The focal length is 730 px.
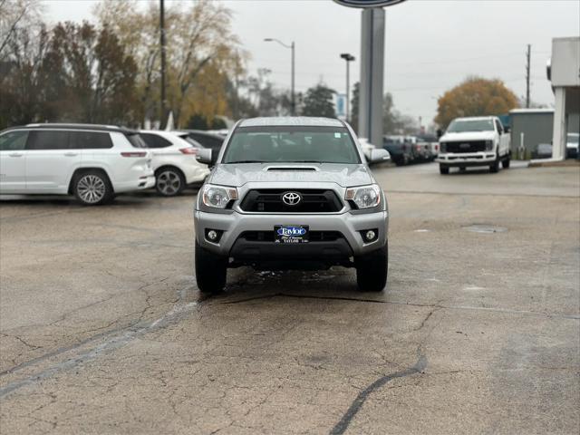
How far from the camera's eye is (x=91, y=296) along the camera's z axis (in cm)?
720

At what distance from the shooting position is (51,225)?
12.4m

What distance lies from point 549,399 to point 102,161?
39.7ft

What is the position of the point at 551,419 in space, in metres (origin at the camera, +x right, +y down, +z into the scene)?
(1.51, 1.16, 4.18)

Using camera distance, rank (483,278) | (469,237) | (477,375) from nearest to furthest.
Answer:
(477,375), (483,278), (469,237)

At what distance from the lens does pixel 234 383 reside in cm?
465

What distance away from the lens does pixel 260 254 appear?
6566mm

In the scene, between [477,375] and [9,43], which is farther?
[9,43]

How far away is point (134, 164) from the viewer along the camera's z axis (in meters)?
15.2

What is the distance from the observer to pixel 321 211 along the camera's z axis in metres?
6.70

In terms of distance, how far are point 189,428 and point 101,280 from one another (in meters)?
4.33

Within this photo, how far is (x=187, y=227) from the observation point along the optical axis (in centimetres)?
1227

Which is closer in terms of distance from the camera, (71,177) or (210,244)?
(210,244)

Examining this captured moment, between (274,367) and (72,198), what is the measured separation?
13252 millimetres

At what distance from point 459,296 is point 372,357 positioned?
90.6 inches

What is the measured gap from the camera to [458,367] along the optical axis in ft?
16.6

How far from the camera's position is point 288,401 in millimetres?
4367

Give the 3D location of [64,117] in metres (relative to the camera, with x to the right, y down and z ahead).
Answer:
(-9.17, -4.08, 29.52)

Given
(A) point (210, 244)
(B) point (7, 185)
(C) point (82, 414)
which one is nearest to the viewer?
(C) point (82, 414)

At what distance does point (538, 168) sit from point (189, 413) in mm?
28721

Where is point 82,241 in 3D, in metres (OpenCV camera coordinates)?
(-3.07, 0.35, 10.71)

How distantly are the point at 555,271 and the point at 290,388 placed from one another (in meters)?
5.10

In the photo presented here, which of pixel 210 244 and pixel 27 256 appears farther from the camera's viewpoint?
pixel 27 256
